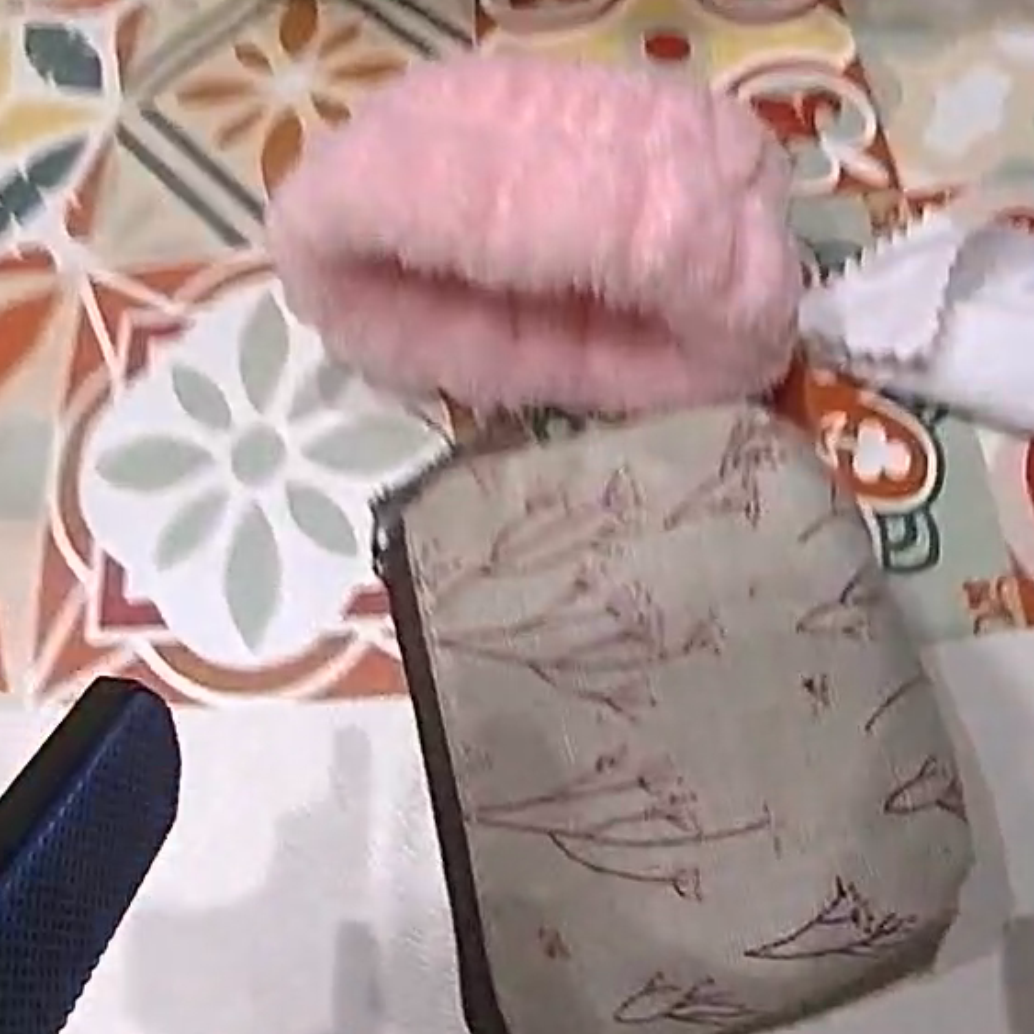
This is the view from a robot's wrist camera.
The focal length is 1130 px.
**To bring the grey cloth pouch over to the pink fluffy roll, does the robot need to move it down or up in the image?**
up

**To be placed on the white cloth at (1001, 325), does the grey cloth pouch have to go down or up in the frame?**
up

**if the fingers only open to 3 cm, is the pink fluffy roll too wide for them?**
yes

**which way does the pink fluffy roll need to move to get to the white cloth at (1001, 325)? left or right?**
right

